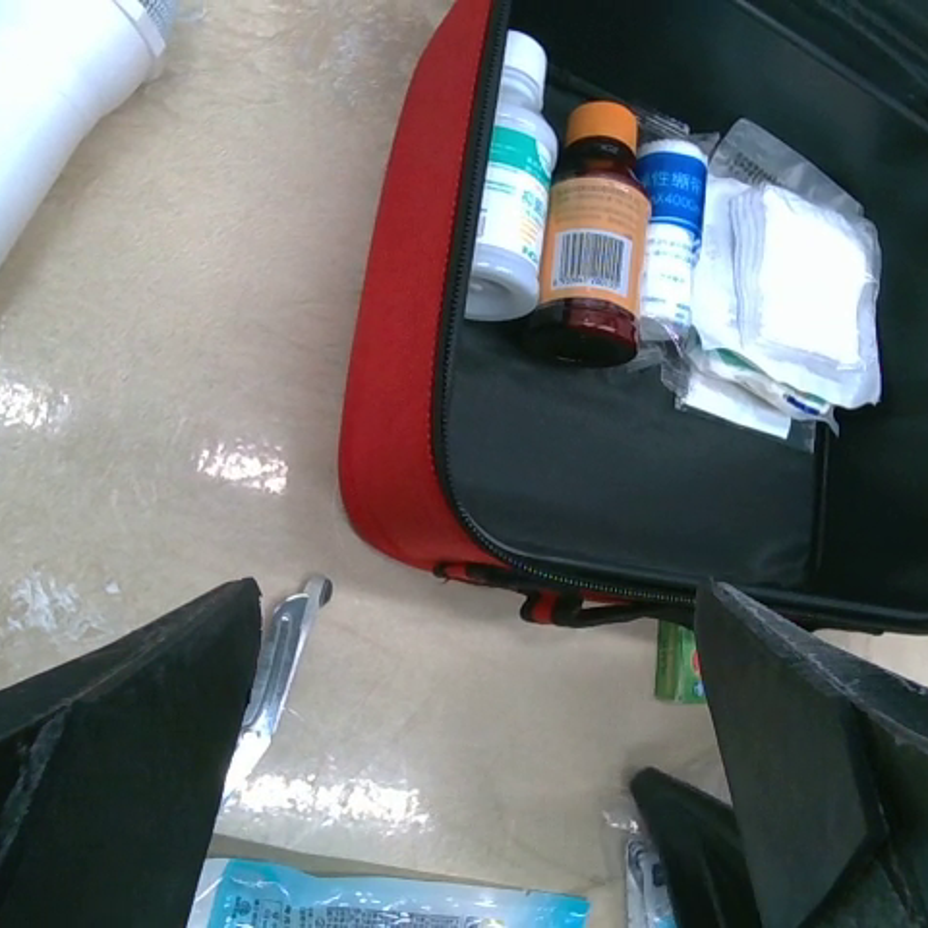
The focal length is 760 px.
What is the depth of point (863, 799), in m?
0.079
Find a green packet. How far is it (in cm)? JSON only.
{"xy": [679, 675], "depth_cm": 31.7}
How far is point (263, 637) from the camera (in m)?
0.250
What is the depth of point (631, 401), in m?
0.327
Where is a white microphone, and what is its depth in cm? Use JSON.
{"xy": [29, 76], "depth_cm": 19.9}
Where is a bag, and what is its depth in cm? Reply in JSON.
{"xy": [557, 484], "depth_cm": 30.6}
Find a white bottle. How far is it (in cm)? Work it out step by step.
Location: (501, 294)
Edges: (500, 319), (538, 45)
Size in pixels = sqrt((538 - 500)^2 + (319 - 45)^2) = 277 px
Real size: about 10.3 cm
Depth = focal length * real size / size in pixels = 760 * 10.3 / 277 = 28.3 cm
